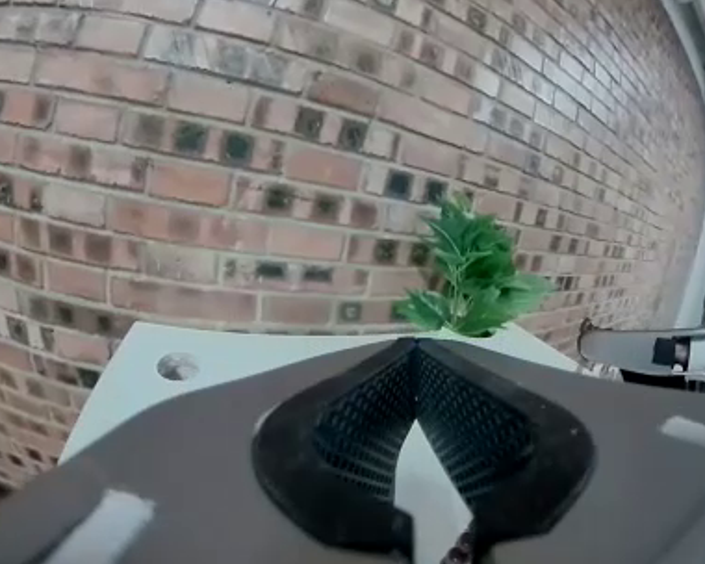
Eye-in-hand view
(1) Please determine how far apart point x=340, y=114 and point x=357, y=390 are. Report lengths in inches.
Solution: That's roughly 15.8 in.
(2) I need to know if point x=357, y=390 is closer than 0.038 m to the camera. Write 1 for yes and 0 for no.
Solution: 0
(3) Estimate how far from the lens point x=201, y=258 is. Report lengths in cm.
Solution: Its depth is about 40.9 cm.
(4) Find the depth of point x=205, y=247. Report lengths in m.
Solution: Estimated at 0.404 m.
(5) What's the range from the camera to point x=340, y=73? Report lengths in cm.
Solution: Somewhere near 34.5 cm.
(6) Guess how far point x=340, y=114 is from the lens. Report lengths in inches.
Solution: It's about 14.6 in away.
